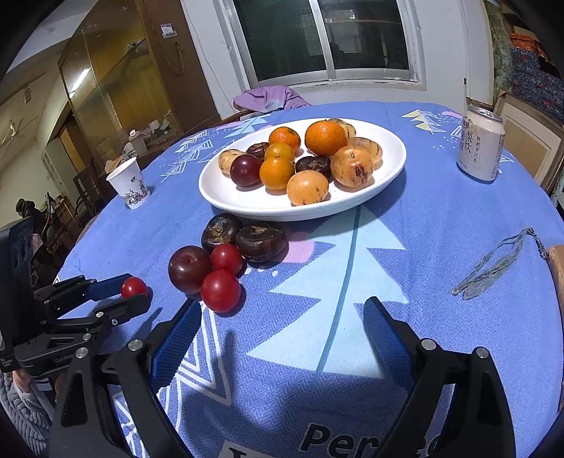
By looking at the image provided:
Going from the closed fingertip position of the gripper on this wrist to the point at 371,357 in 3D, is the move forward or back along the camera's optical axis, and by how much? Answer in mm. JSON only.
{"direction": "back", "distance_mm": 21}

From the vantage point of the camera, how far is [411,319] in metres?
0.12

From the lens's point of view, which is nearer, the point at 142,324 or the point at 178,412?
the point at 178,412

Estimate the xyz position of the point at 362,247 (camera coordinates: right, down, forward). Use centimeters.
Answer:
(6.4, 0.6, 16.9)

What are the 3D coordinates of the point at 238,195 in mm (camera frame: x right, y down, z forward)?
(-54, -53, 249)

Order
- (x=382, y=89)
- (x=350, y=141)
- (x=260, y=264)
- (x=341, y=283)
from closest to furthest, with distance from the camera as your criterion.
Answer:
(x=341, y=283) → (x=260, y=264) → (x=350, y=141) → (x=382, y=89)

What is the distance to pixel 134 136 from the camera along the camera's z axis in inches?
38.95

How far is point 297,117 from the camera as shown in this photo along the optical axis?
447mm

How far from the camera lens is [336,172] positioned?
0.20 meters

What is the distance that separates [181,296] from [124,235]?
203 mm

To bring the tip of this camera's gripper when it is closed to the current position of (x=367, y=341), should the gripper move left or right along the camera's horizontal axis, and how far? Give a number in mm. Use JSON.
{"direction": "right", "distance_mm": 50}

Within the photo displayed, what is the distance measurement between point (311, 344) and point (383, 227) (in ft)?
0.39

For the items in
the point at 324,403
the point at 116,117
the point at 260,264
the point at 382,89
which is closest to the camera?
the point at 324,403

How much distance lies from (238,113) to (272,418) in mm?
1272

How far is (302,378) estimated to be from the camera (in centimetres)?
11.1

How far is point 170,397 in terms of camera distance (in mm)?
111

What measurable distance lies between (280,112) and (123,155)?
1.26 meters

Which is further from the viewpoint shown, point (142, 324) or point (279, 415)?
point (142, 324)

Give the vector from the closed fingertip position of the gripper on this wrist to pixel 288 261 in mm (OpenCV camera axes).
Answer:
(3, -19, 48)

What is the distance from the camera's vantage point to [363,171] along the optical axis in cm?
18.7

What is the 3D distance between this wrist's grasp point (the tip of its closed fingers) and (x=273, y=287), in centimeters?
3.7

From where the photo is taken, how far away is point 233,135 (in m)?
0.47

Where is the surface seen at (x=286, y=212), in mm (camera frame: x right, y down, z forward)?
(2, -21, 163)

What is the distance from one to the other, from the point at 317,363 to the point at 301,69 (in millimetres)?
1551

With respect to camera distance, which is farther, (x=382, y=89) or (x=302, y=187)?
(x=382, y=89)

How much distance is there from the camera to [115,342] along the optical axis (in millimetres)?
150

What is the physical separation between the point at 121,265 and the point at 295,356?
251 millimetres
